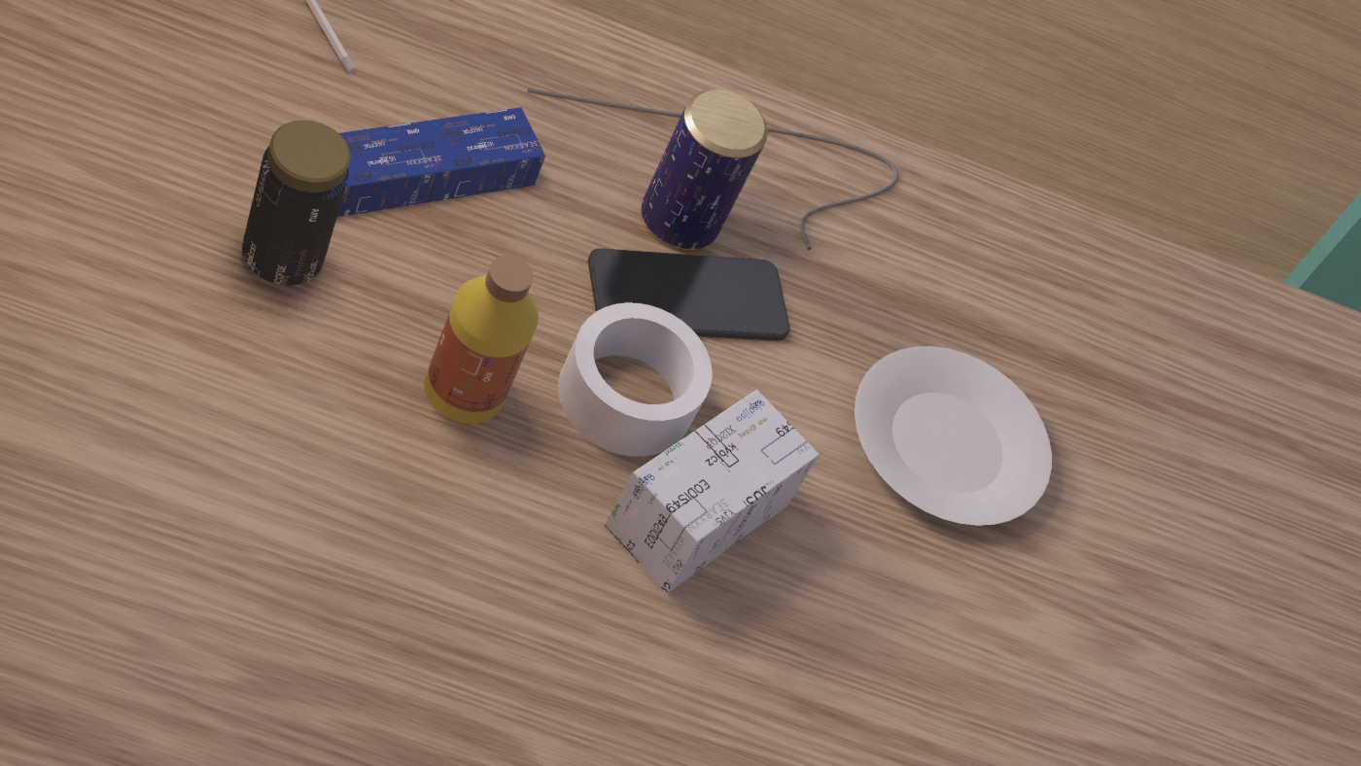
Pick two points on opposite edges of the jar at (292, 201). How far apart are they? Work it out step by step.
True span ≈ 5.8 cm
Edge pixels: (255, 192), (338, 213)
Span in the image = √((338 − 255)² + (213 − 192)²) = 86 px
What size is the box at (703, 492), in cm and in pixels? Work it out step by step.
True span ≈ 14.6 cm
Edge pixels: (626, 549), (793, 428)
Span in the image = √((793 − 626)² + (549 − 428)²) = 206 px
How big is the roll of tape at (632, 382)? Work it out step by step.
True span ≈ 11.4 cm
Edge pixels: (600, 447), (668, 312)
Span in the image = √((668 − 600)² + (447 − 312)²) = 151 px
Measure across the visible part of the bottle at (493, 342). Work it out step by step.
True span ≈ 5.9 cm
Edge pixels: (445, 322), (524, 355)
Span in the image = √((524 − 445)² + (355 − 322)²) = 86 px
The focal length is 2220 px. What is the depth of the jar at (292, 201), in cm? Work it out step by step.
Depth = focal length × true span ÷ span in the image = 2220 × 5.8 ÷ 86 = 149.7 cm
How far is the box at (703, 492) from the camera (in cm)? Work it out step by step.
Depth = focal length × true span ÷ span in the image = 2220 × 14.6 ÷ 206 = 157.3 cm
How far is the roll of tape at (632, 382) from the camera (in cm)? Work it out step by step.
Depth = focal length × true span ÷ span in the image = 2220 × 11.4 ÷ 151 = 167.6 cm
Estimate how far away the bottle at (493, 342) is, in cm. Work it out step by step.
Depth = focal length × true span ÷ span in the image = 2220 × 5.9 ÷ 86 = 152.3 cm
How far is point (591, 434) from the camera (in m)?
1.603
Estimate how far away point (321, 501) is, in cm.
151.2
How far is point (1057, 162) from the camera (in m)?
3.299
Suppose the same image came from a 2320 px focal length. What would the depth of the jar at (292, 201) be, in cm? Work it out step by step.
Depth = focal length × true span ÷ span in the image = 2320 × 5.8 ÷ 86 = 156.5 cm
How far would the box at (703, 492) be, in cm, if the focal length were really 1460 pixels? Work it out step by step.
Depth = focal length × true span ÷ span in the image = 1460 × 14.6 ÷ 206 = 103.5 cm
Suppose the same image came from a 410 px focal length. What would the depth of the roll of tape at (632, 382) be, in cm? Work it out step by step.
Depth = focal length × true span ÷ span in the image = 410 × 11.4 ÷ 151 = 31.0 cm
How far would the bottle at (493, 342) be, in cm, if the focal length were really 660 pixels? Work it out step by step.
Depth = focal length × true span ÷ span in the image = 660 × 5.9 ÷ 86 = 45.3 cm
